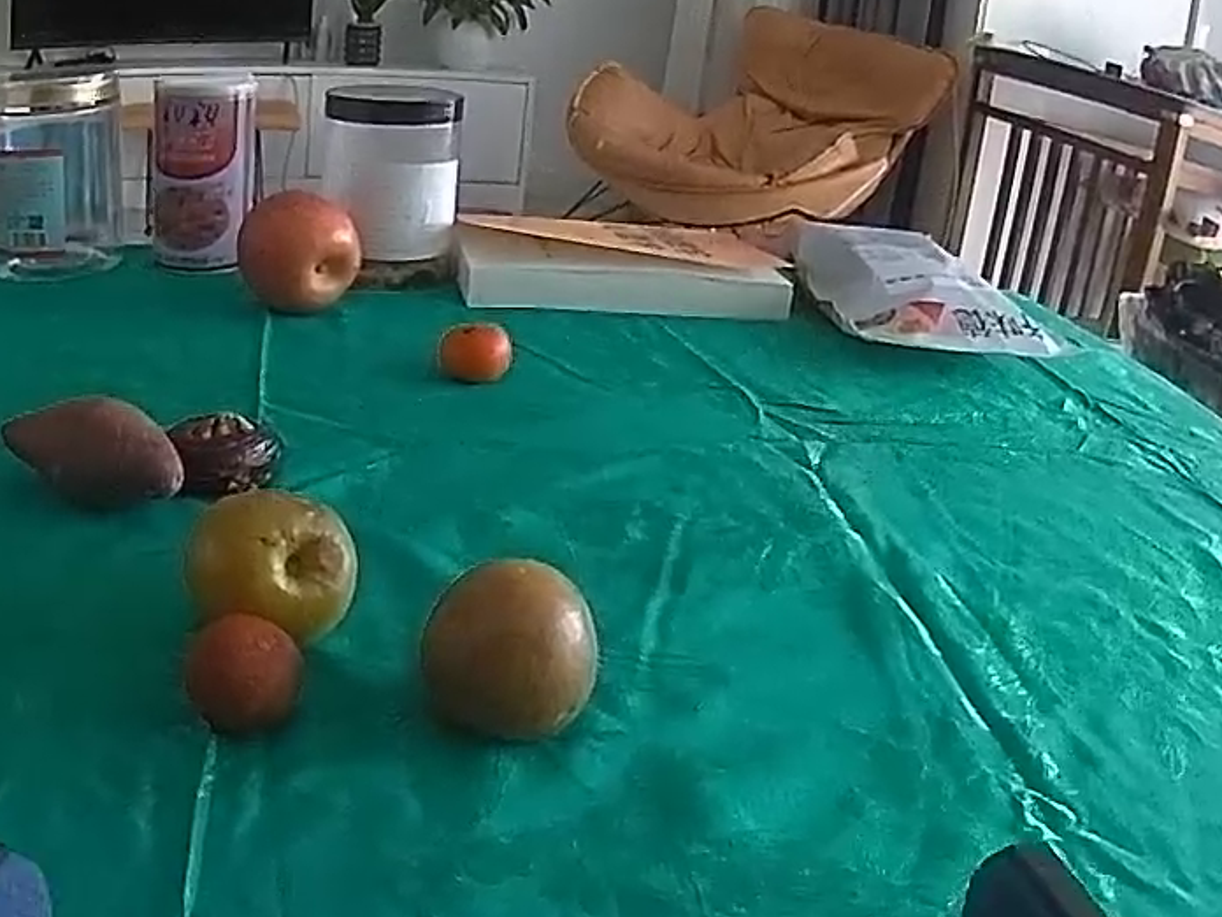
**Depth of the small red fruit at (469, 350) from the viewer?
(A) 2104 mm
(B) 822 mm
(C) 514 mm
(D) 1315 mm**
(C) 514 mm

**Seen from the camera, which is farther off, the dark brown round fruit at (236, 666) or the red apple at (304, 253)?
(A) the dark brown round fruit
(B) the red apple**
(B) the red apple

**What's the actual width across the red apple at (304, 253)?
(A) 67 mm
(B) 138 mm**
(A) 67 mm

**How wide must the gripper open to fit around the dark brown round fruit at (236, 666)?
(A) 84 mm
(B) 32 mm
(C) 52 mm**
(B) 32 mm

